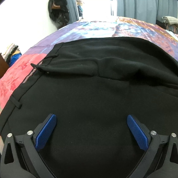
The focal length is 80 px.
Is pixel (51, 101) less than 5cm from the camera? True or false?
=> False
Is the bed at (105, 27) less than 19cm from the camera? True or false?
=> False
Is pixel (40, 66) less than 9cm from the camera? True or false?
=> False
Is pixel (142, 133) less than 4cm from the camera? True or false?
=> False
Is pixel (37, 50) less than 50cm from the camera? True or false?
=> True
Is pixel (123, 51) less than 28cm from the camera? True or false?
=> True
